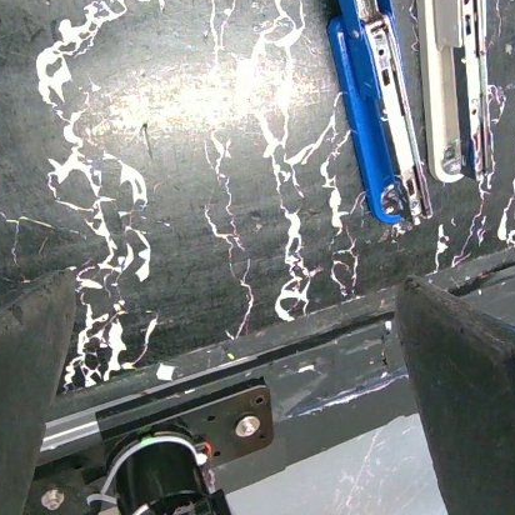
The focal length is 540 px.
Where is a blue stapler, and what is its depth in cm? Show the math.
Position in the image: (366, 55)
Edges: (337, 75), (400, 63)
Size in the image = sqrt((400 - 337)^2 + (75 - 63)^2) = 64 px
Actual size ≈ 3.7 cm
Distance = focal length * actual size / size in the image = 540 * 3.7 / 64 = 31.2 cm
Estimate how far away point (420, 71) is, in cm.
35.8
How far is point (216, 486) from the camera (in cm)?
45.0
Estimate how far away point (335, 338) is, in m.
0.44
